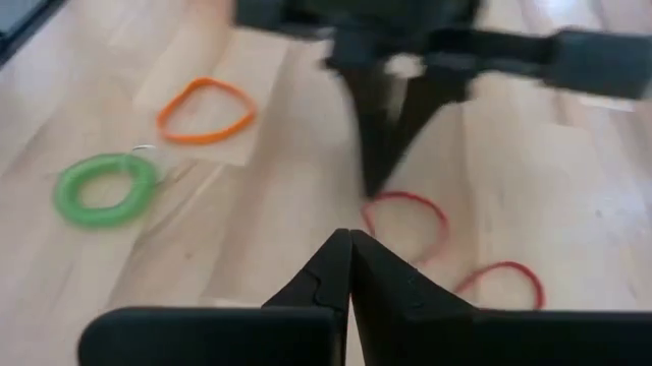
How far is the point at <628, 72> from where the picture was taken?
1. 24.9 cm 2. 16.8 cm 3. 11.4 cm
3
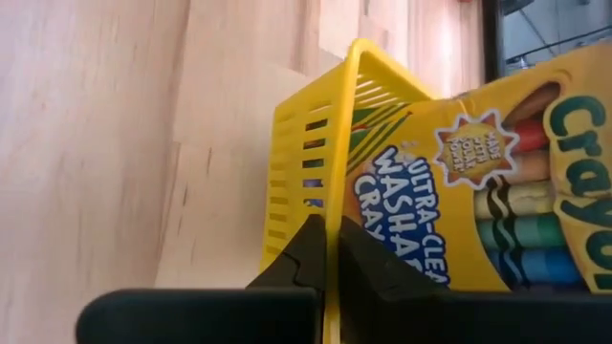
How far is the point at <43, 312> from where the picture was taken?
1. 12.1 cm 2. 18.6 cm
1
